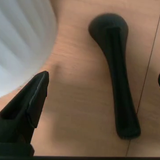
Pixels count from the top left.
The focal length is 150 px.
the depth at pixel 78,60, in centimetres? around 17.4 centimetres
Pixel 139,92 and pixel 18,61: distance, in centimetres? around 12.7 centimetres
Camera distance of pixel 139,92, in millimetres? around 155 millimetres
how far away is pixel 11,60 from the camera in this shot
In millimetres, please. around 129 millimetres
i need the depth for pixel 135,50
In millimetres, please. around 179 millimetres
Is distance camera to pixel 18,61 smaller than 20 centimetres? yes
